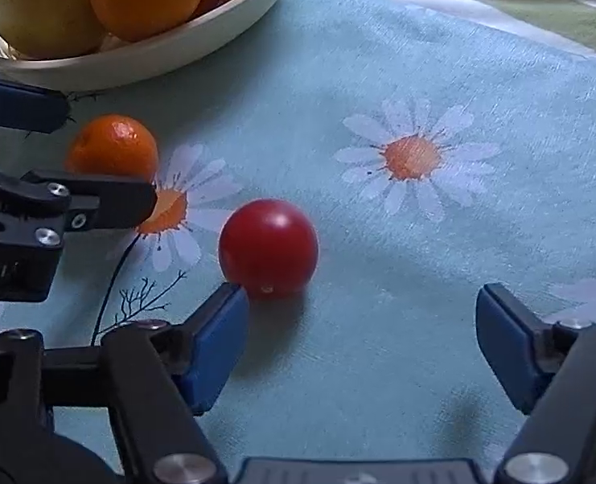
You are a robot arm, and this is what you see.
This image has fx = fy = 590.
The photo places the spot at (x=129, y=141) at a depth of 20.8 centimeters.
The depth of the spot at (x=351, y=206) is 21.2 centimeters.
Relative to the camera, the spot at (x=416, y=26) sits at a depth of 26.5 centimeters.
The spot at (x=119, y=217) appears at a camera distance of 19.6 centimeters.
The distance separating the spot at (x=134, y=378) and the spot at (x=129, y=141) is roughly 14.0 centimeters.
